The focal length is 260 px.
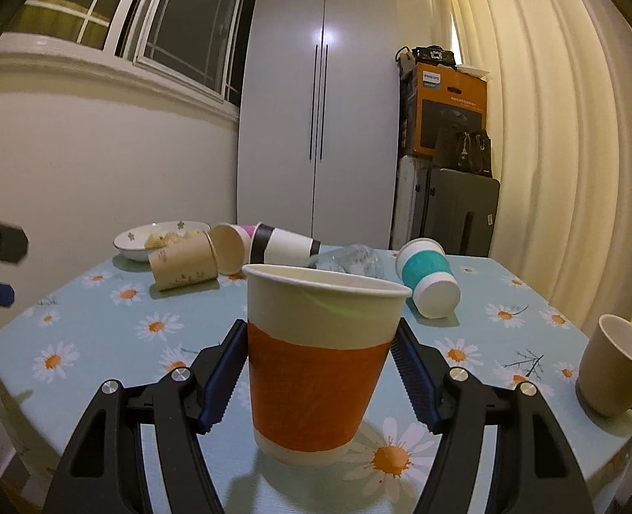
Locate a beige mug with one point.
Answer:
[617, 365]

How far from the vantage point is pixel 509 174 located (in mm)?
922

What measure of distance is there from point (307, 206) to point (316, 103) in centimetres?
66.3

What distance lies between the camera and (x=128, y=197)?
697 mm

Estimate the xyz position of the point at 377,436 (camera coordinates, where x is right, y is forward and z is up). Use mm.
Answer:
(40, 137, -117)

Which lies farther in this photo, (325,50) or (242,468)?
(325,50)

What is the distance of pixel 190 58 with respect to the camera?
880 mm

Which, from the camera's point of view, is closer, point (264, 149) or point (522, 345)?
point (522, 345)

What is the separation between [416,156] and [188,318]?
1352 mm

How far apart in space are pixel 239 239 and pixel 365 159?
4.404 ft

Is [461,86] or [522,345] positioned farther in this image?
[461,86]

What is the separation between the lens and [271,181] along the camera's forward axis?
1581 millimetres

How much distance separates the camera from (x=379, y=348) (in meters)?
0.10

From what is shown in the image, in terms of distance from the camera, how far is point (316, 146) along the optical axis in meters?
1.49

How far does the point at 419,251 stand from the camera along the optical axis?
0.31 m

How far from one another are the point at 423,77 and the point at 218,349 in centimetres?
148.9

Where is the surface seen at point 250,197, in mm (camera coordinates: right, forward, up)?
(-425, 1626, 384)

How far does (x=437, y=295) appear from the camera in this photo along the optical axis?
0.859ft
